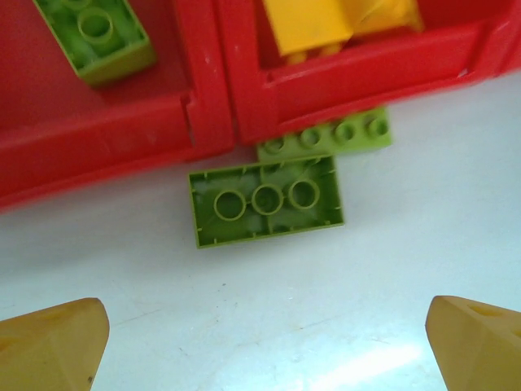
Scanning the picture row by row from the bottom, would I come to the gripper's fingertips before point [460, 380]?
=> no
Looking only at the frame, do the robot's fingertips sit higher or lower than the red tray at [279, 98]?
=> lower
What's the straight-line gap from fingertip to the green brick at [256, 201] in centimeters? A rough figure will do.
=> 5 cm
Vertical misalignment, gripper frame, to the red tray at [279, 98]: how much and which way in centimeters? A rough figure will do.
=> up 5 cm
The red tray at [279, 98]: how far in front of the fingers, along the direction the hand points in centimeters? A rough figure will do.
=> 5 cm
